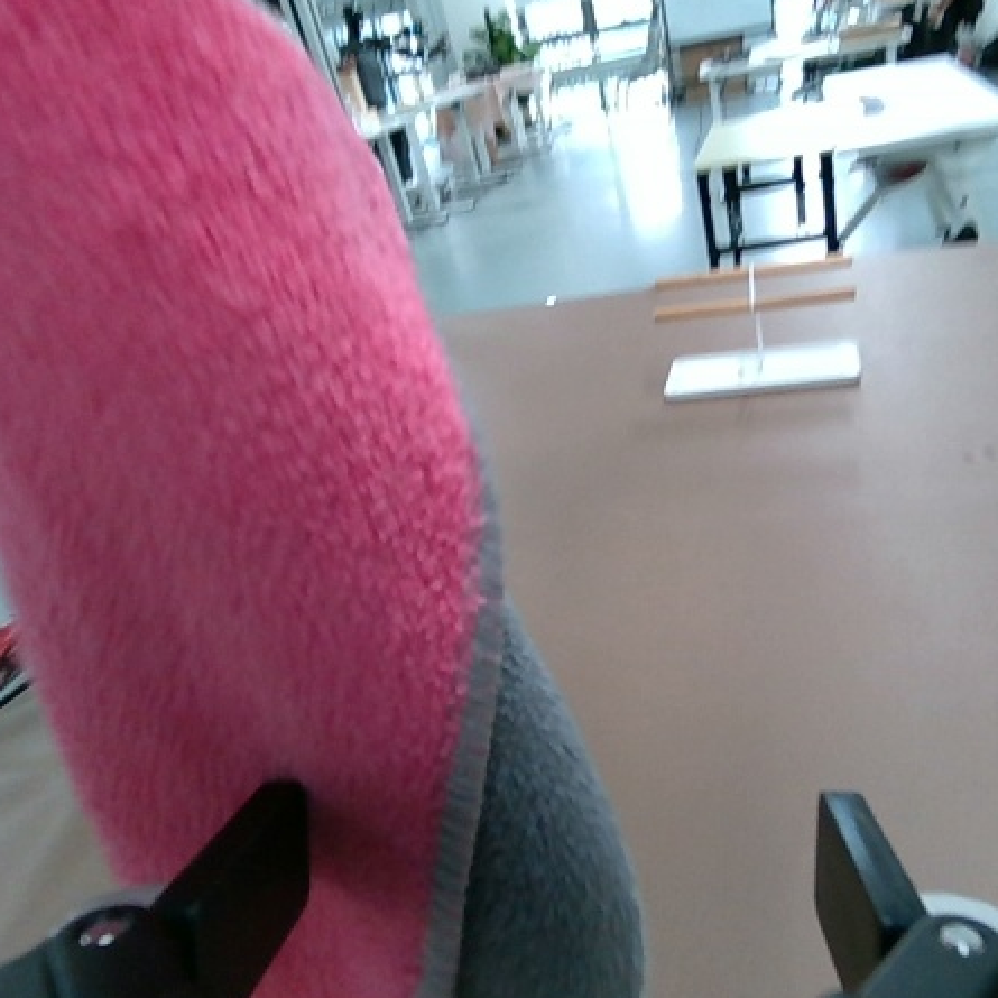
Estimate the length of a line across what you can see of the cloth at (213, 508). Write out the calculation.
Physical span ≈ 7.9 cm
Edge pixels: (8, 582), (464, 419)
Apparent span = sqrt((464 - 8)^2 + (582 - 419)^2) = 484 px
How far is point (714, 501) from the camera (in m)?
0.847
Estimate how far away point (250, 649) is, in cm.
13.8
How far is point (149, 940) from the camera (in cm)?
10.4
